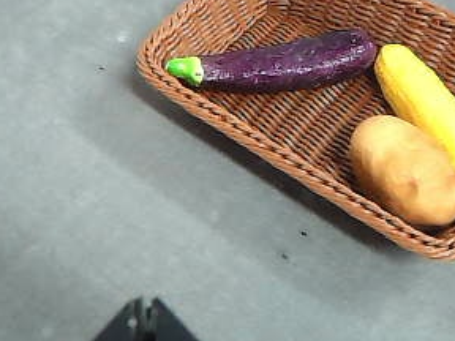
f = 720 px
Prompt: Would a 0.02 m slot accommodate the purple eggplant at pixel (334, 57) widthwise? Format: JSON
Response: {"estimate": false}

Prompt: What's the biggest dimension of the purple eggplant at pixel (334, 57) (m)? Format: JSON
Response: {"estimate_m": 0.158}

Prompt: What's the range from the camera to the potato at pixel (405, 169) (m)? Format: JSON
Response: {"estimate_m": 0.497}

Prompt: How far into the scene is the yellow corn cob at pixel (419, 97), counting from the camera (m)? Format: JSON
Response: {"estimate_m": 0.549}

